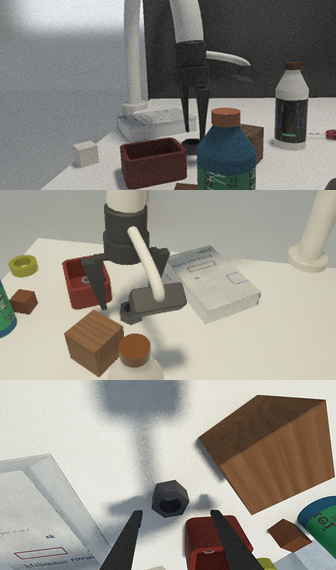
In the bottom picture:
Sideways adjustment for the nut seen at (170, 505) in millimeters? Answer in JSON. Positive means right.
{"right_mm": -6}
lateral delta fingertips to the roll of tape
(in millimeters) Answer in JSON. Count right as positive.
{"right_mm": 177}
If the gripper moves 10mm in the direction it points, is it still short of the nut seen at (170, 505), or not? Answer in JSON.
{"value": true}
gripper pushed 10mm where it points... still short of the roll of tape? Answer in JSON.
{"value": true}
